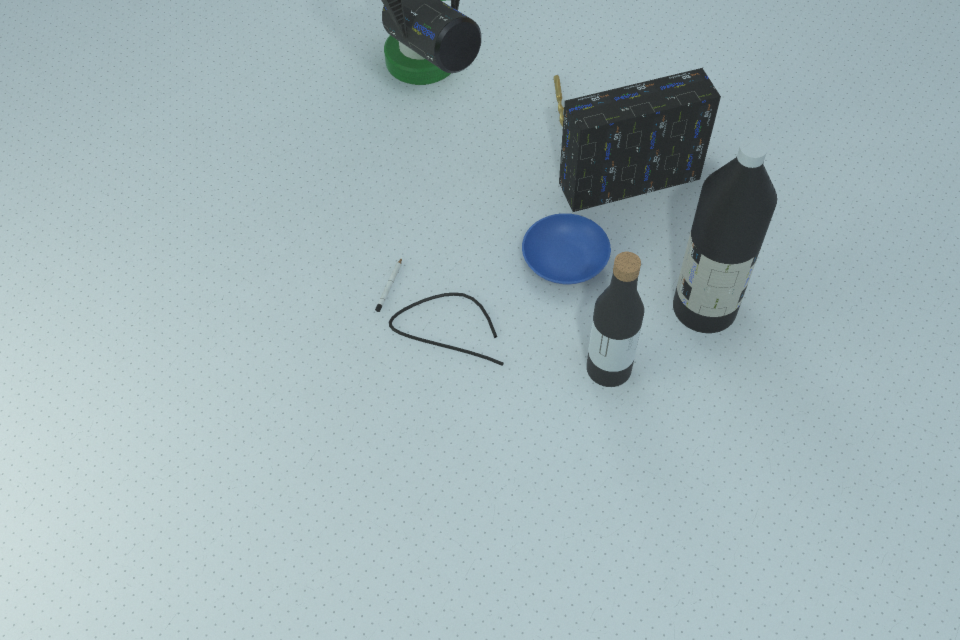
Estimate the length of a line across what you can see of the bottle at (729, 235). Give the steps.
True span ~ 8.4 cm
Edge pixels: (693, 223), (760, 247)
Span in the image = sqrt((760 - 693)**2 + (247 - 223)**2) = 71 px
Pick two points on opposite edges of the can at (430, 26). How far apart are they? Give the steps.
True span ~ 10.2 cm
Edge pixels: (403, 8), (475, 57)
Span in the image = sqrt((475 - 403)**2 + (57 - 8)**2) = 87 px
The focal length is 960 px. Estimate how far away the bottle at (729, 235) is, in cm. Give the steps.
Distance = focal length * true span / span in the image = 960 * 8.4 / 71 = 113.6 cm
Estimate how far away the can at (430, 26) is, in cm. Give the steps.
Distance = focal length * true span / span in the image = 960 * 10.2 / 87 = 112.6 cm
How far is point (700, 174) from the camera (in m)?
1.446
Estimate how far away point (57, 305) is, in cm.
135.2
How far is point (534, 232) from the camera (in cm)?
138.2
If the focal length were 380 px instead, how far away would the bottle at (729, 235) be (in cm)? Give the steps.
Distance = focal length * true span / span in the image = 380 * 8.4 / 71 = 45.0 cm
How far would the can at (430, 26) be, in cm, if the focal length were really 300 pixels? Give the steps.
Distance = focal length * true span / span in the image = 300 * 10.2 / 87 = 35.2 cm
